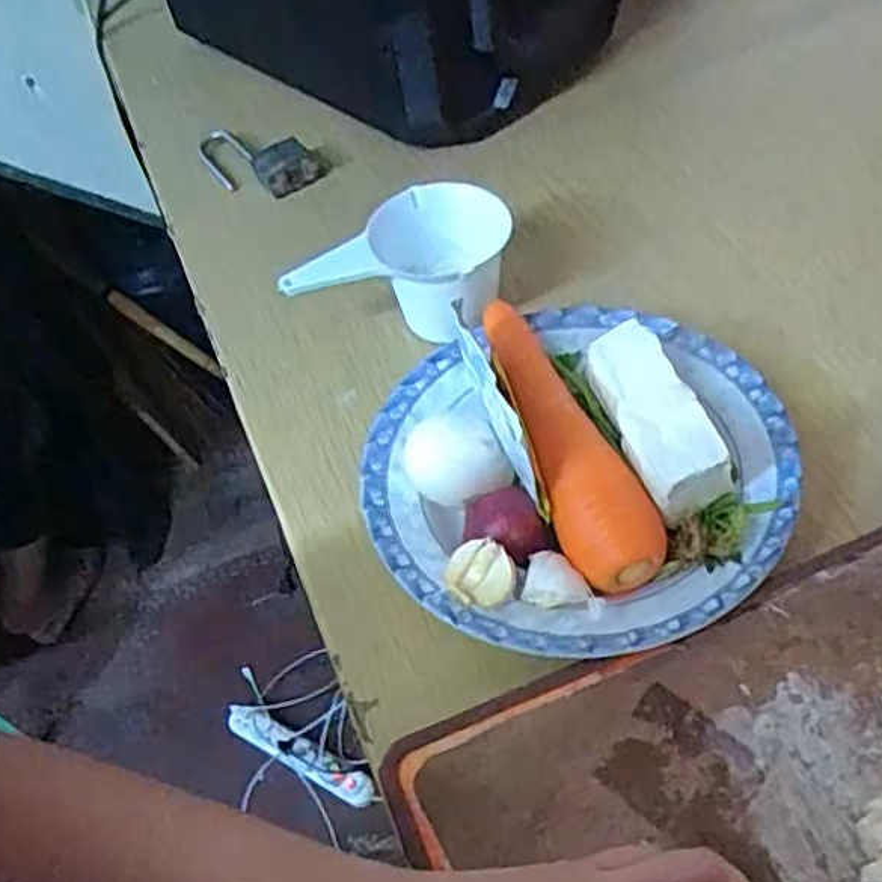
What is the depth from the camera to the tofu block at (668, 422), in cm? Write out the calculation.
Opposite edges: (605, 331), (709, 505)
Real span across the line of sight ~ 10.2 cm
Span in pixels = sqrt((709 - 605)**2 + (505 - 331)**2) = 203 px
Focal length ~ 840 px
Depth = focal length * real span / span in pixels = 840 * 10.2 / 203 = 42.2 cm
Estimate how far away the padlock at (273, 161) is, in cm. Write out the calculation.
Opposite edges: (200, 154), (329, 169)
Real span across the line of sight ~ 9.9 cm
Span in pixels = sqrt((329 - 200)**2 + (169 - 154)**2) = 130 px
Depth = focal length * real span / span in pixels = 840 * 9.9 / 130 = 64.0 cm
